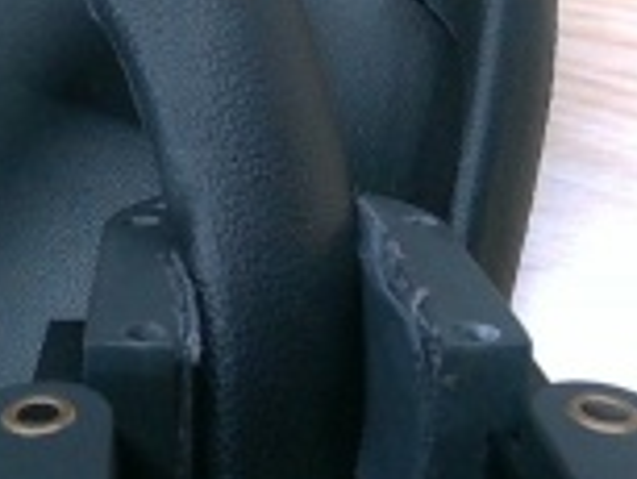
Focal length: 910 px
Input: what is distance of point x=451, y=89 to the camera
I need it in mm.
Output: 136
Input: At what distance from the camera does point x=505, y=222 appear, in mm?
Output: 126
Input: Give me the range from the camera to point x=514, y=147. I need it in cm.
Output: 12.8
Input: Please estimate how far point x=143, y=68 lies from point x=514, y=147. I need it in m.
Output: 0.061
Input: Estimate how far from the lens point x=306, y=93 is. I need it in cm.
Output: 8.8
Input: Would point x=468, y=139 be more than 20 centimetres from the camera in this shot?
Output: No
